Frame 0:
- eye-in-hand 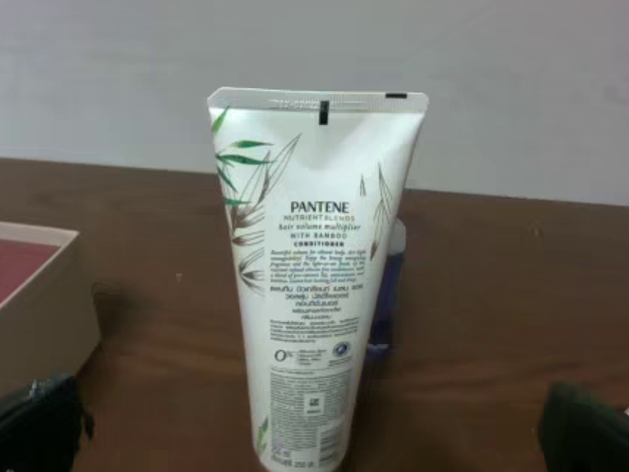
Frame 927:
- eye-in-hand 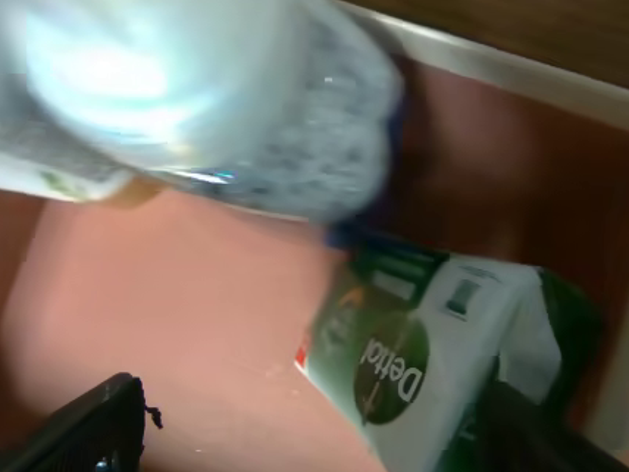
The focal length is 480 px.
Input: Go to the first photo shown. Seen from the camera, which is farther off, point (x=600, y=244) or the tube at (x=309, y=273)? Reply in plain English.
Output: The farther one is point (x=600, y=244).
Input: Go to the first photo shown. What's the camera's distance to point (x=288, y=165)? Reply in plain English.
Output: 16.8 centimetres from the camera.
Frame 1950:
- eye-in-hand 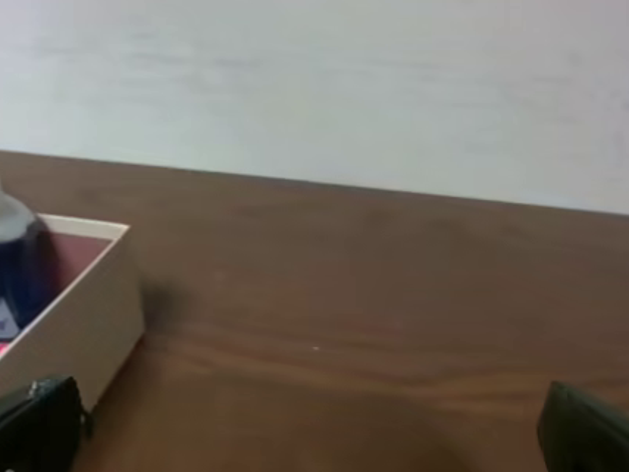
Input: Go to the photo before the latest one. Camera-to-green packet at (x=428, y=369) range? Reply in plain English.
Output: The camera is 10.2 centimetres from the green packet at (x=428, y=369).
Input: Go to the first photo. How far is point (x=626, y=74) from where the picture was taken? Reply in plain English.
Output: 52.4 centimetres or so.
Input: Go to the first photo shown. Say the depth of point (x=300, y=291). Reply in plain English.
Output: The camera is 18.5 centimetres from point (x=300, y=291).
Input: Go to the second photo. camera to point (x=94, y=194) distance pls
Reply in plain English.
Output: It's roughly 16.1 centimetres from the lens.
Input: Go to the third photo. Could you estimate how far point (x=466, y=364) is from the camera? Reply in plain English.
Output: 35.0 centimetres.
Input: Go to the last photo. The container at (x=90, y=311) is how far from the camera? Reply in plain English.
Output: That's 27.3 centimetres.
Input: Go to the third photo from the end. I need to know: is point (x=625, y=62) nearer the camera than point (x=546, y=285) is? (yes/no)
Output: No
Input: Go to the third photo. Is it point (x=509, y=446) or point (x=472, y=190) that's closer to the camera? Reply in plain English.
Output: Point (x=509, y=446), I think.
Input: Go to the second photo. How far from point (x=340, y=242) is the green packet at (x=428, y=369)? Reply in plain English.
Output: Estimated: 9.0 centimetres.
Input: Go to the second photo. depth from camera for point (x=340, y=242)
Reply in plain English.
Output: Close to 18.8 centimetres.
